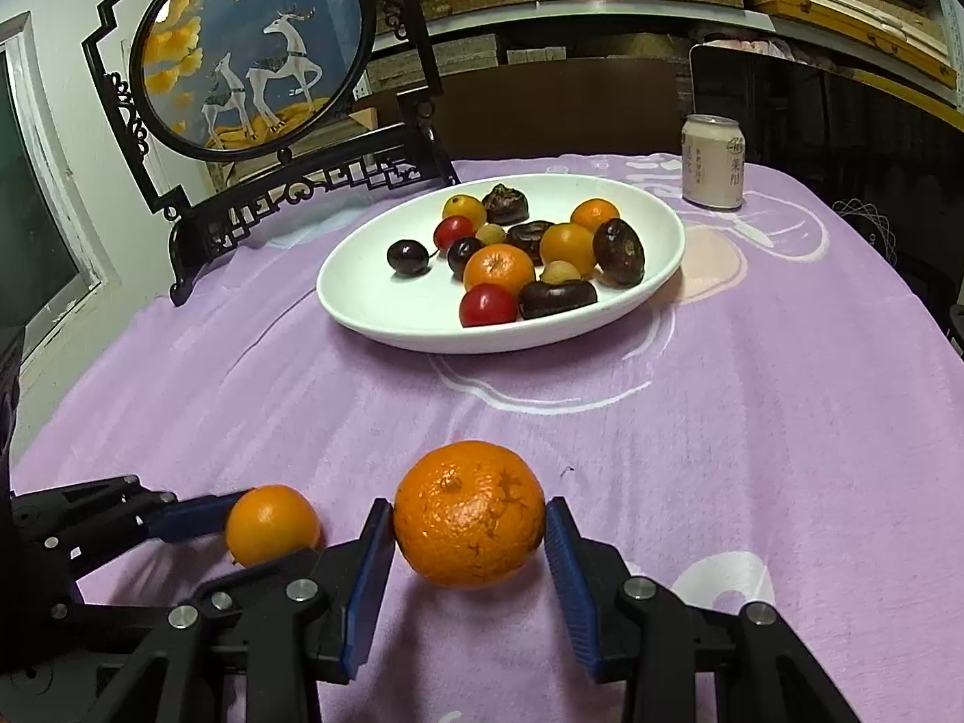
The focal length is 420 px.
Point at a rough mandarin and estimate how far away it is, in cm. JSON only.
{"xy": [469, 514], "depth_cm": 10.7}
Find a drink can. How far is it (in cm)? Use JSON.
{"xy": [713, 160], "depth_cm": 29.3}
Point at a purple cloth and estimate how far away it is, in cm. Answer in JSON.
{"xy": [752, 435], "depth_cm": 15.6}
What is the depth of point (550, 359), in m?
0.22
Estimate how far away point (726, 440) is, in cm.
15.8
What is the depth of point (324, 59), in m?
0.34
